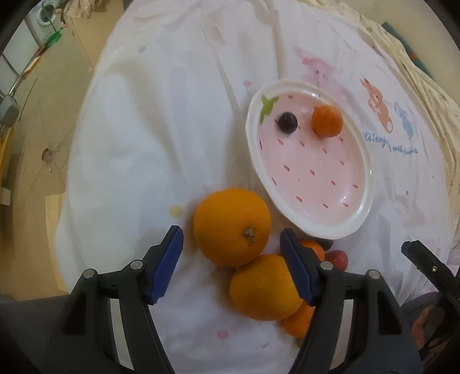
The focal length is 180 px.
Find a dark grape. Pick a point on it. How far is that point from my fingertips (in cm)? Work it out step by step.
Where the fingertips would meet: at (230, 231), depth ≈ 13.1 cm
Dark grape: at (287, 122), depth ≈ 18.8 cm
Forward = object depth − fingertip depth = 18.8 − 13.1 = 5.7 cm
Right of the fingertips ≈ 6.4 cm
Down from the fingertips ≈ -10.6 cm
Distance = √(forward² + right² + down²) = √(5.7² + 6.4² + (-10.6)²) = 13.6 cm
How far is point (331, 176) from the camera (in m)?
0.20
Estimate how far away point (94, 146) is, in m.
0.13
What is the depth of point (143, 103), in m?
0.14
